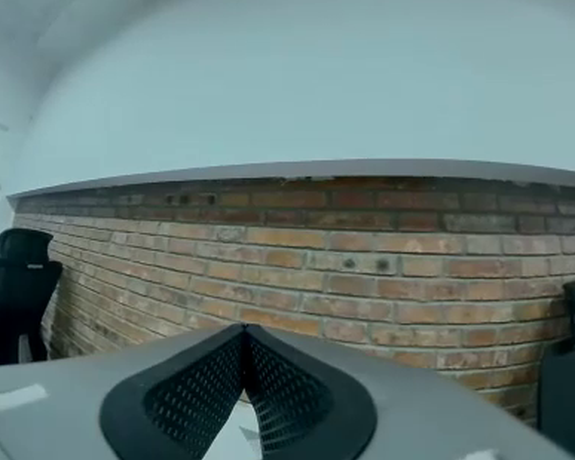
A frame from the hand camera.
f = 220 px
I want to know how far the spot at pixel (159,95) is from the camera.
0.707 m
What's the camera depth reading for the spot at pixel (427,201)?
0.572 m
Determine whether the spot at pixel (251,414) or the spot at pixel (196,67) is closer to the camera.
the spot at pixel (251,414)
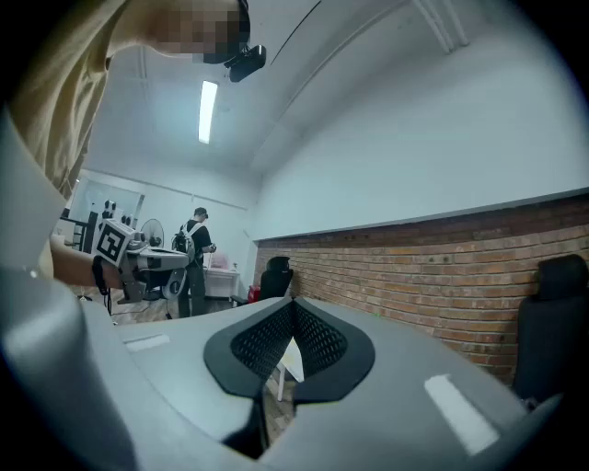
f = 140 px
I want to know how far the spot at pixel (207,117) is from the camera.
1.450 m
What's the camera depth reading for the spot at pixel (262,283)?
1.273 m
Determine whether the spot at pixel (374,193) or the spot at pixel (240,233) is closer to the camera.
the spot at pixel (374,193)
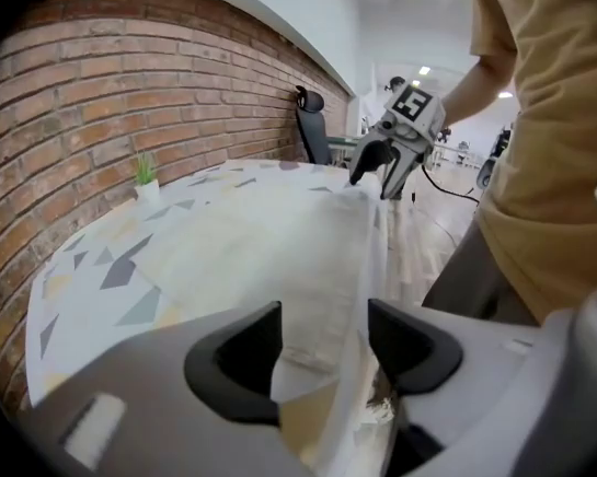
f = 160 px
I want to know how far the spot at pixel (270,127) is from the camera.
0.801 m
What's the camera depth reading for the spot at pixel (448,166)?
3.306 m
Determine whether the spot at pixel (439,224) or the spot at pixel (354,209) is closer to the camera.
the spot at pixel (354,209)
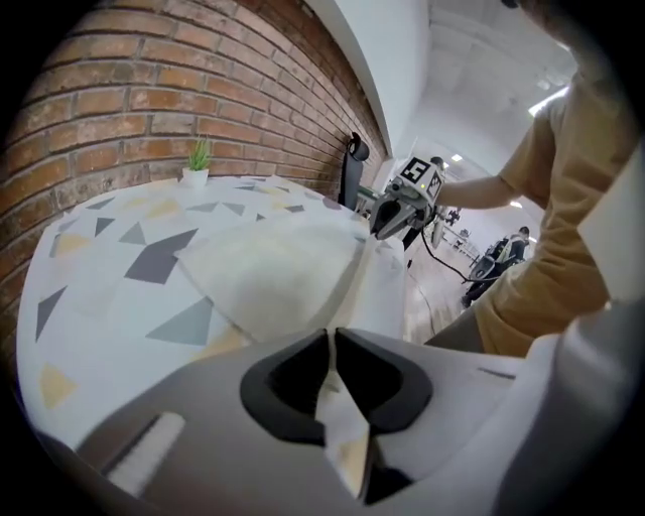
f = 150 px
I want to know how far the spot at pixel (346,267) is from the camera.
0.254 m
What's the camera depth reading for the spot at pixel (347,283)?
0.222 m
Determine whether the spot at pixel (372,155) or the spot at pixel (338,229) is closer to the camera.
the spot at pixel (338,229)
